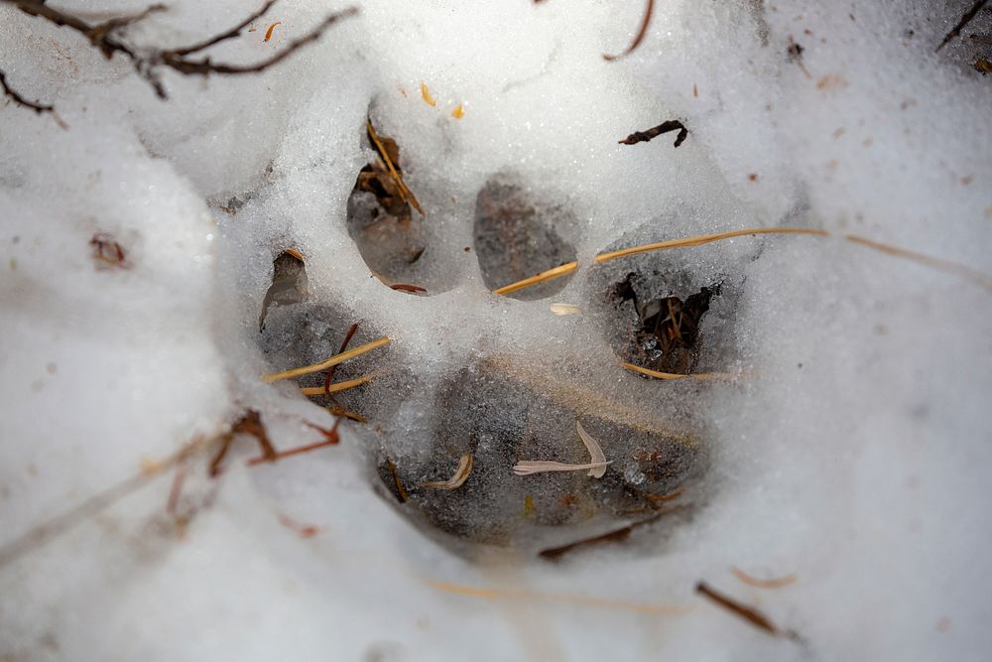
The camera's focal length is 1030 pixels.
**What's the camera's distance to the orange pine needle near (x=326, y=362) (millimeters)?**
It's roughly 188 mm from the lens.

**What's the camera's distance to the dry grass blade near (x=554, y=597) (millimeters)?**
It's roughly 166 mm from the lens.

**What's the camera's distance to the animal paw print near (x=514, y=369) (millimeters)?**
It's roughly 195 mm from the lens.

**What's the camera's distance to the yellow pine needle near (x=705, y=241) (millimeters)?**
It's roughly 189 mm from the lens.

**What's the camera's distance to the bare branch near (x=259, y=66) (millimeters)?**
It's roughly 170 mm from the lens.

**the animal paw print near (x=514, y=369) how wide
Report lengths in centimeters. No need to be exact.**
Probably around 9 cm.

